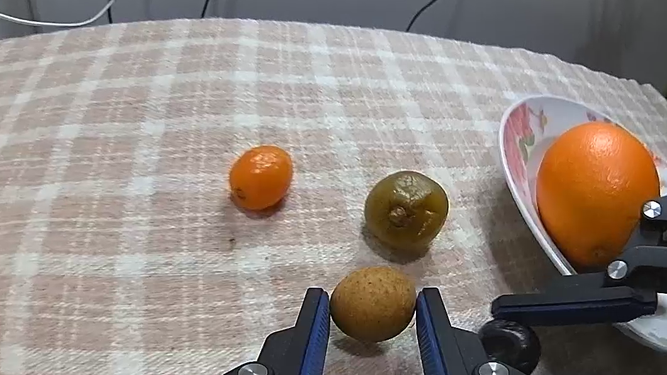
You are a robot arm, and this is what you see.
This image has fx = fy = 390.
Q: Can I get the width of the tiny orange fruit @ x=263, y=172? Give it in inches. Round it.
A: 1 in
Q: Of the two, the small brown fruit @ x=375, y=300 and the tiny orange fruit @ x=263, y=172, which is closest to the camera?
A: the small brown fruit
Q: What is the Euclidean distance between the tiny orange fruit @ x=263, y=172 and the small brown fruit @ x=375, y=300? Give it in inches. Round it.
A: 3 in
